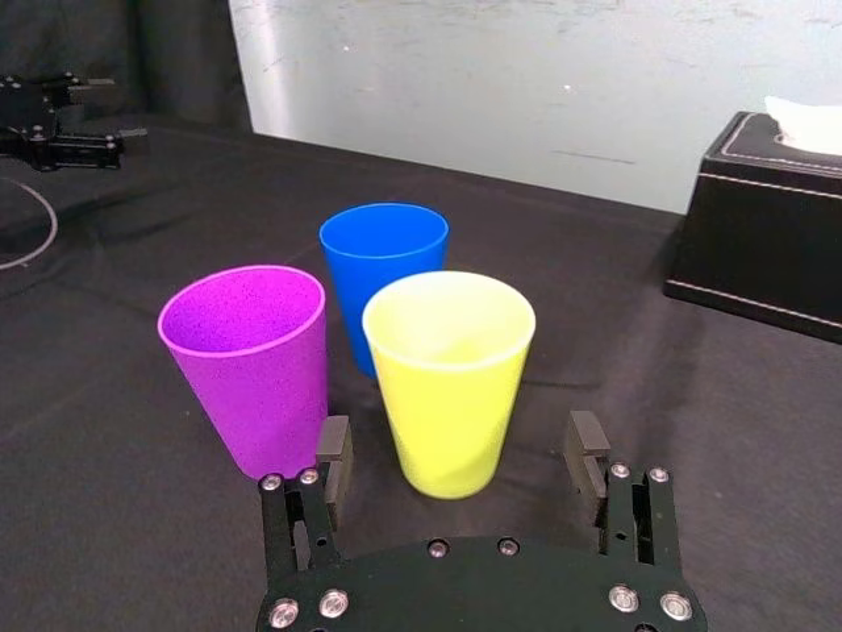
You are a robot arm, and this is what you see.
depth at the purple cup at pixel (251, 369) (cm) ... 18
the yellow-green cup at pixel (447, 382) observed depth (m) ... 0.17
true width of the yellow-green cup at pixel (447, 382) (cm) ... 5
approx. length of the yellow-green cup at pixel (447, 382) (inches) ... 4
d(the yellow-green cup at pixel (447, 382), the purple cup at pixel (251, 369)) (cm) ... 7
